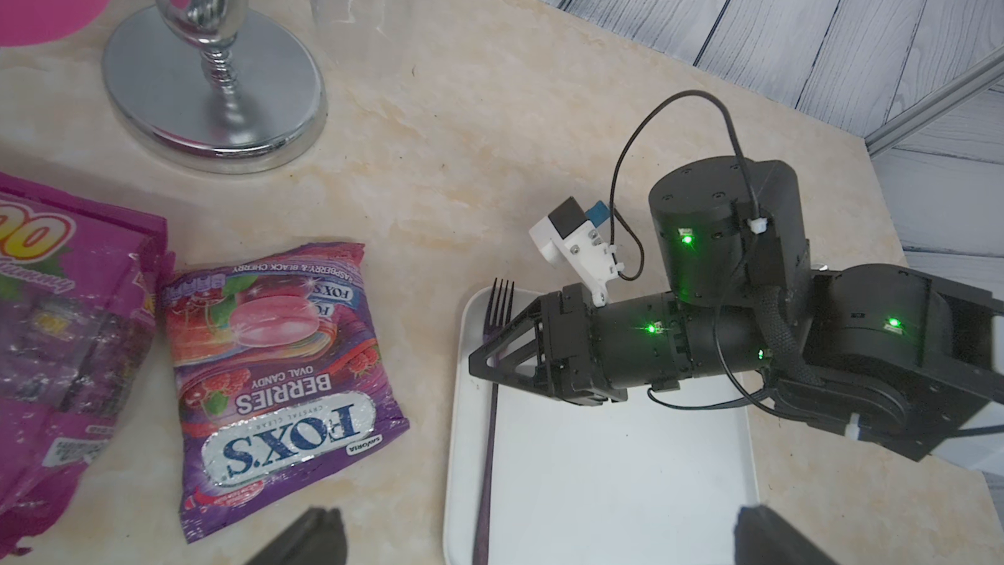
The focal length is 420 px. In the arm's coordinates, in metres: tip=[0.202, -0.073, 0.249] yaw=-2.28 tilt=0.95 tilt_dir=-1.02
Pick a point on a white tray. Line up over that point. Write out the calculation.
White tray: pixel (621, 486)
Where the gripper would land: (391, 489)
Gap right in the picture ≈ 0.189 m
Gap up in the picture ≈ 0.000 m
Picture right, in the arm's axes = (cos(yaw), sin(yaw)) = (cos(-2.28), sin(-2.28)) = (-0.651, -0.759)
Picture up, in the arm's axes = (-sin(yaw), cos(yaw)) = (0.759, -0.651)
Move = gap right * picture right + gap up * picture up = 0.189 * (-0.651, -0.759) + 0.000 * (0.759, -0.651) = (-0.123, -0.143) m
Target = tip + move = (0.202, -0.073) + (-0.123, -0.143) = (0.079, -0.216) m
Length of the move = sqrt((-0.123)^2 + (-0.143)^2) = 0.189 m
Lined up already (within 0.02 m)? 0.189 >= 0.02, so no
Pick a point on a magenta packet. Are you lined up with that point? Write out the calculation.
Magenta packet: pixel (41, 266)
Where the gripper would land: (391, 489)
Gap right in the picture ≈ -0.195 m
Gap up in the picture ≈ 0.101 m
Picture right, in the arm's axes = (cos(yaw), sin(yaw)) = (cos(-2.28), sin(-2.28)) = (-0.651, -0.759)
Picture up, in the arm's axes = (-sin(yaw), cos(yaw)) = (0.759, -0.651)
Move = gap right * picture right + gap up * picture up = -0.195 * (-0.651, -0.759) + 0.101 * (0.759, -0.651) = (0.204, 0.082) m
Target = tip + move = (0.202, -0.073) + (0.204, 0.082) = (0.406, 0.009) m
Length of the move = sqrt(0.204^2 + 0.082^2) = 0.220 m
Lined up (within 0.02 m)? 0.220 >= 0.02, so no
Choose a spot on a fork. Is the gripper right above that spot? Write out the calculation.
Fork: pixel (501, 297)
Where the gripper would land: (391, 489)
Gap right in the picture ≈ 0.075 m
Gap up in the picture ≈ 0.142 m
Picture right, in the arm's axes = (cos(yaw), sin(yaw)) = (cos(-2.28), sin(-2.28)) = (-0.651, -0.759)
Picture up, in the arm's axes = (-sin(yaw), cos(yaw)) = (0.759, -0.651)
Move = gap right * picture right + gap up * picture up = 0.075 * (-0.651, -0.759) + 0.142 * (0.759, -0.651) = (0.059, -0.149) m
Target = tip + move = (0.202, -0.073) + (0.059, -0.149) = (0.261, -0.222) m
Length of the move = sqrt(0.059^2 + (-0.149)^2) = 0.160 m
Lined up (within 0.02 m)? 0.160 >= 0.02, so no
